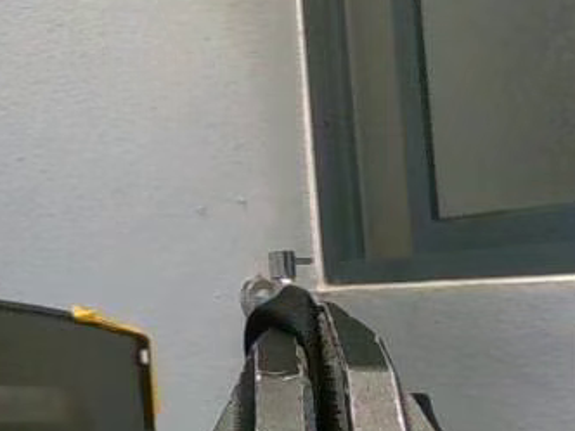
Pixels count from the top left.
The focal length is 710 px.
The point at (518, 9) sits 74cm from the camera.
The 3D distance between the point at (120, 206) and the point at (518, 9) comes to 44cm.
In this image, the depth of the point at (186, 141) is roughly 70cm.
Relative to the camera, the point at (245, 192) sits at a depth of 75cm.
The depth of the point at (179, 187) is 69cm.
